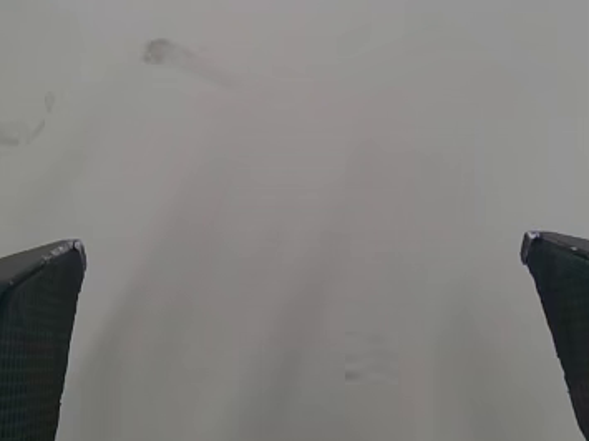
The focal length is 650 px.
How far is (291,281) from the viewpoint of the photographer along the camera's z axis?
14.8 centimetres

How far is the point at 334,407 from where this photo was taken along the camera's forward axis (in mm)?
133

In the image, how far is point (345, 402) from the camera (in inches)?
5.27

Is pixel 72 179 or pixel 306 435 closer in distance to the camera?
pixel 306 435

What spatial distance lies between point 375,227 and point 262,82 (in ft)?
0.168

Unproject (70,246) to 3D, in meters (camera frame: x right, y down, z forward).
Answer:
(-0.034, 0.004, 0.096)

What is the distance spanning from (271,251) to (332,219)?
0.65 inches

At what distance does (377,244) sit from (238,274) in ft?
0.107

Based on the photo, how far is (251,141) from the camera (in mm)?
165

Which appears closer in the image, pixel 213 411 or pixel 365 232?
pixel 213 411

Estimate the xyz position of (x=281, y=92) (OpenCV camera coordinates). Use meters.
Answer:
(-0.004, -0.034, 0.172)

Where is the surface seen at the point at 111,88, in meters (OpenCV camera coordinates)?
(-0.049, -0.036, 0.171)

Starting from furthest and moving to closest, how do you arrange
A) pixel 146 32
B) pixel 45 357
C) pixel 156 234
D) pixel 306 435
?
pixel 146 32 → pixel 156 234 → pixel 306 435 → pixel 45 357

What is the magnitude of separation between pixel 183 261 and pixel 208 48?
64 millimetres

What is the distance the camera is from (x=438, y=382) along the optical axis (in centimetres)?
13.2

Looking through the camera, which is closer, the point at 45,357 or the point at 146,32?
the point at 45,357

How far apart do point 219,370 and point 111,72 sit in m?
0.088

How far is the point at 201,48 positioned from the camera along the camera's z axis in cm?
17.8

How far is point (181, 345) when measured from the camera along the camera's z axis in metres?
0.138

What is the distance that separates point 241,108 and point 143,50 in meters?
0.034

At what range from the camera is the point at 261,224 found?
15.4 cm

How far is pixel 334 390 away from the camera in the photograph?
0.135 meters

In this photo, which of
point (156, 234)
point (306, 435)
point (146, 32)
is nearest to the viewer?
point (306, 435)
